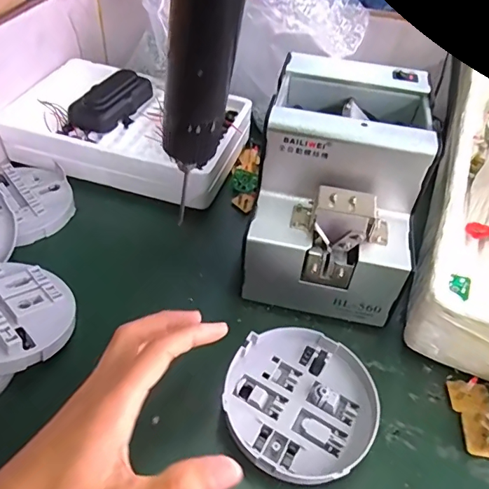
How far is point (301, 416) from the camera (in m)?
0.306
